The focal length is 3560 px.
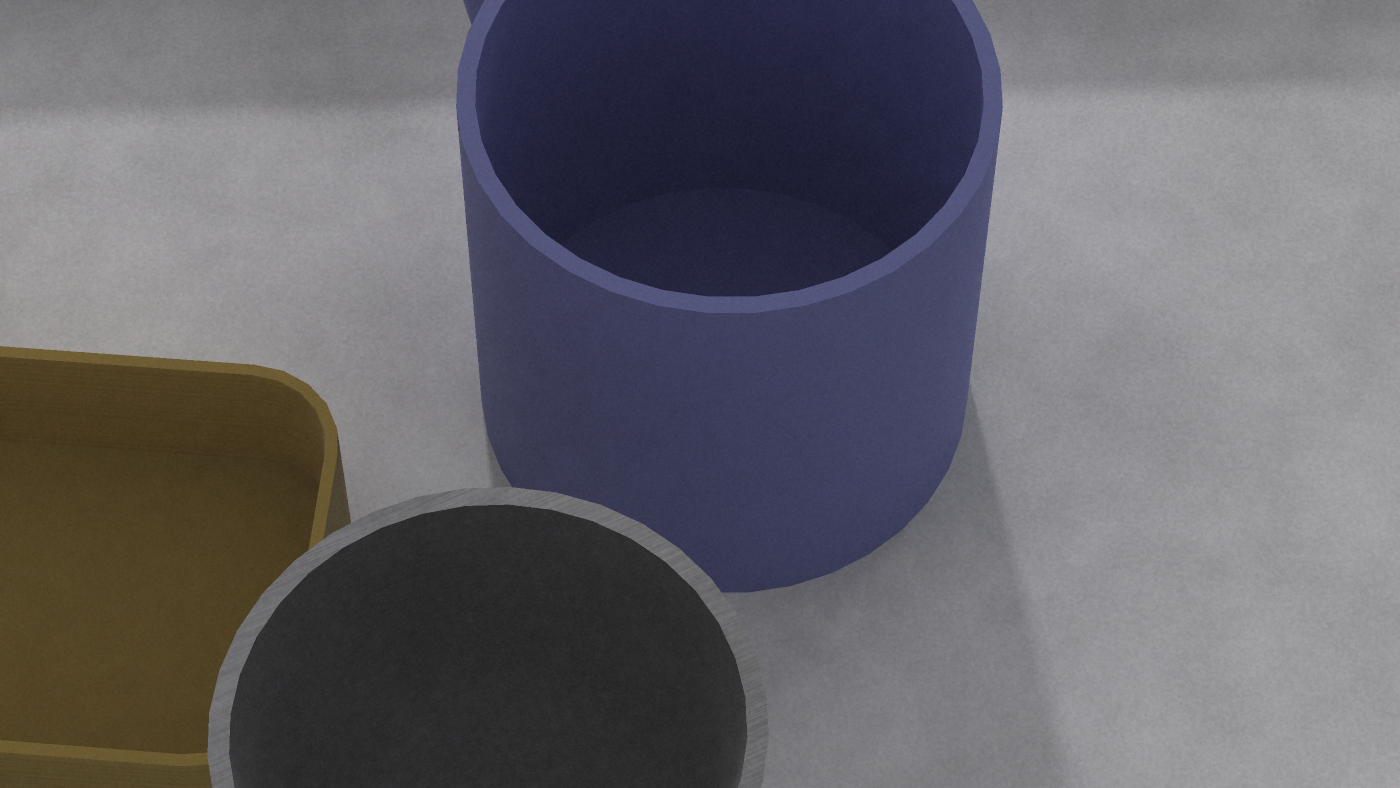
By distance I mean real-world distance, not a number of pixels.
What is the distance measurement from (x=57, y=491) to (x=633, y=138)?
0.119m

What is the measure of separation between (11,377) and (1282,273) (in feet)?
0.747

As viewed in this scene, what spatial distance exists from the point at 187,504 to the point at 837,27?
0.456 feet

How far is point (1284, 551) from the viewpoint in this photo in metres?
0.616

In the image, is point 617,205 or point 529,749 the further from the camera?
point 617,205

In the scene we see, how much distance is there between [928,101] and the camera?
1.971 ft

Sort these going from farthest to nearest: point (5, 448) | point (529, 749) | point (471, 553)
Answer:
1. point (5, 448)
2. point (529, 749)
3. point (471, 553)

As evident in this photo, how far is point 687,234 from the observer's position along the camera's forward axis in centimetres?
64.7

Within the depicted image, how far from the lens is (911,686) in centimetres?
60.1

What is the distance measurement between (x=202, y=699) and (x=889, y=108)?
15.4 cm

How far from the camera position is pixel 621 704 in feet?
1.784

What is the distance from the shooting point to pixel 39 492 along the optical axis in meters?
0.618

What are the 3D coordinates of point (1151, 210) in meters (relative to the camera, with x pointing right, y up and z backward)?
(0.083, 0.034, -0.655)

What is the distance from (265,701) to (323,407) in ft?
0.307

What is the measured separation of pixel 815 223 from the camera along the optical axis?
0.648 metres

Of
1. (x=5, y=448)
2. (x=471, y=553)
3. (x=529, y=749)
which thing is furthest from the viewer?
(x=5, y=448)

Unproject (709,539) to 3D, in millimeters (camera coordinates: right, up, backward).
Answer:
(2, -24, -596)

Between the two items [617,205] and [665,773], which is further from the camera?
[617,205]

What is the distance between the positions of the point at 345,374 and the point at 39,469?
0.185 ft

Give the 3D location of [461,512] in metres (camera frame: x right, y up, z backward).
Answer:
(-0.035, -0.017, -0.517)

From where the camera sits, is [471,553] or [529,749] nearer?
[471,553]

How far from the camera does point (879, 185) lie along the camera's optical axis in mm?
634

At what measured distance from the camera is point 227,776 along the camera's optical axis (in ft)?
1.614
